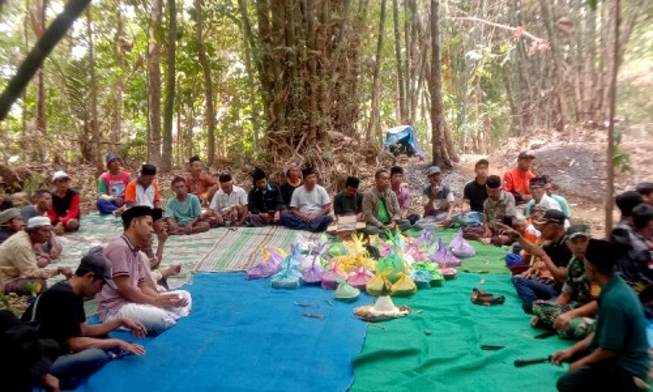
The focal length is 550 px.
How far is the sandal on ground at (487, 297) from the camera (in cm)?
434.0
